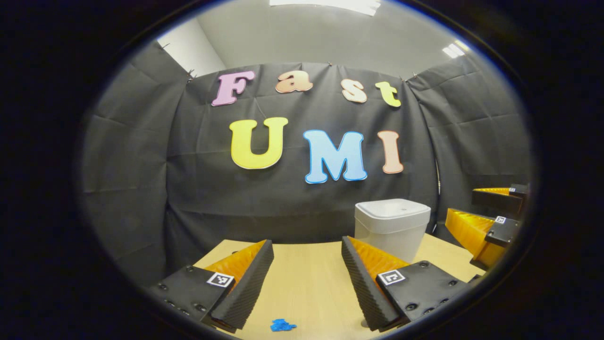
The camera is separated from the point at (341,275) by 17.9 inches.
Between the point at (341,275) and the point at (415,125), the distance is 48.8 inches.
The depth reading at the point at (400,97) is 36.7 inches.
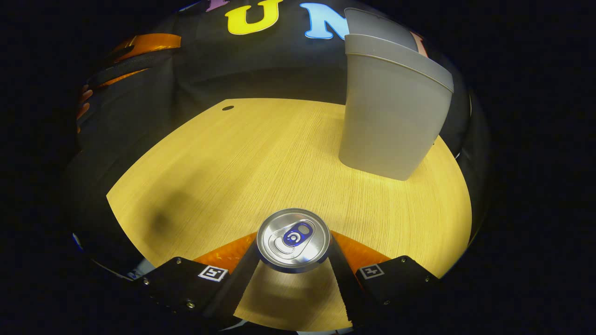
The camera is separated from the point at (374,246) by 7.2 inches.
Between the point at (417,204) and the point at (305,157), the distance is 11.0 inches.
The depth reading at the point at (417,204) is 8.9 inches.
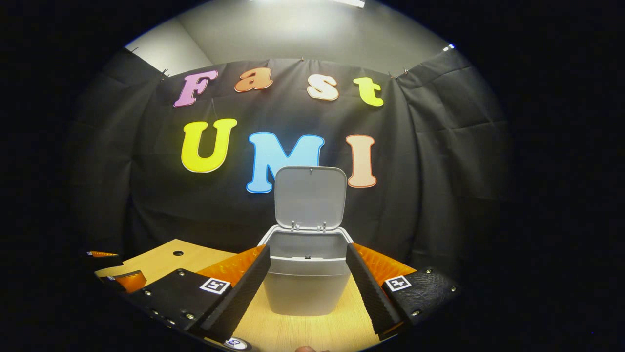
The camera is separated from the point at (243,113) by 26.2 inches.
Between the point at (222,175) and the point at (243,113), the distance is 14.4 inches.
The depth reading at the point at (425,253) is 23.9 inches.
